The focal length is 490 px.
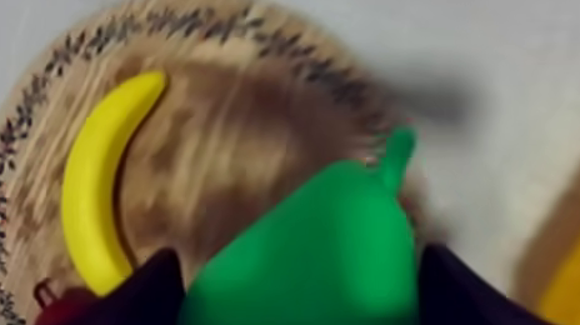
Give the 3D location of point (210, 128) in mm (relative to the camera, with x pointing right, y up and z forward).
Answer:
(-48, 21, 292)

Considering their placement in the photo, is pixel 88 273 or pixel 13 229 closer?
pixel 88 273

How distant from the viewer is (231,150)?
290 mm

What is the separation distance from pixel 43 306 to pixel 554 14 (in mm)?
399

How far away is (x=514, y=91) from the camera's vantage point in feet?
0.92

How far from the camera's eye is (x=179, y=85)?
0.29m

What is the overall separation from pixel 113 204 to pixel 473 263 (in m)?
0.23

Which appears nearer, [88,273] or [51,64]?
[88,273]

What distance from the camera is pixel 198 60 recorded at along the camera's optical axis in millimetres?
291

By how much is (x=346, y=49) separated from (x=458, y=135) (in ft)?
0.28

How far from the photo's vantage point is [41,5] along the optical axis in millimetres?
313

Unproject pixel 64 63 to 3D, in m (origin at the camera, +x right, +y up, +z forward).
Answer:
(-0.152, 0.065, 0.296)

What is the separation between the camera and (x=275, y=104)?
0.28m

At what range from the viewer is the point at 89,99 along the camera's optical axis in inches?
11.61

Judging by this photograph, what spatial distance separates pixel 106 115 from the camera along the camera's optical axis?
266mm

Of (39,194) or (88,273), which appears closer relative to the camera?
(88,273)

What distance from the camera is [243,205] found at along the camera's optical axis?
287 millimetres

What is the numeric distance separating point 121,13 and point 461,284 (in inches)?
10.81

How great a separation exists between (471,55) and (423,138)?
63mm

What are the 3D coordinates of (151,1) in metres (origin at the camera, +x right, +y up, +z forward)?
(-0.089, 0.102, 0.291)

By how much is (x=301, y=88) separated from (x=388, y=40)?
0.06 meters
